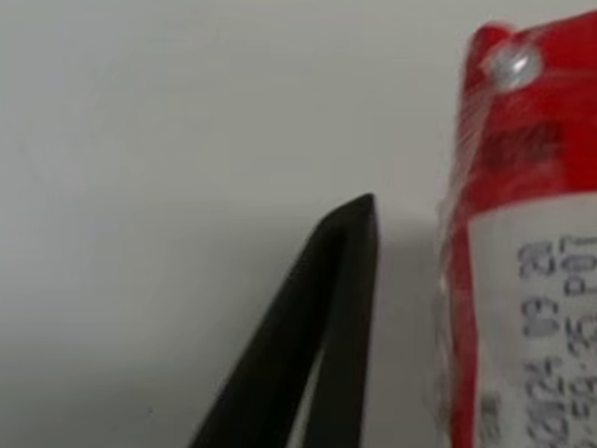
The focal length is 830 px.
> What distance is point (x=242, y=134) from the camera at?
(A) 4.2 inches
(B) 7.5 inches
(B)
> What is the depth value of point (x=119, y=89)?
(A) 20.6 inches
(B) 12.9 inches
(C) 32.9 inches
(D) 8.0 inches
(D)
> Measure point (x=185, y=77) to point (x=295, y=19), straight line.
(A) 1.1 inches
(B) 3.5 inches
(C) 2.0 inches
(A)
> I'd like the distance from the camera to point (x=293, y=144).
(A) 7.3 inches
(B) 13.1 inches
(A)
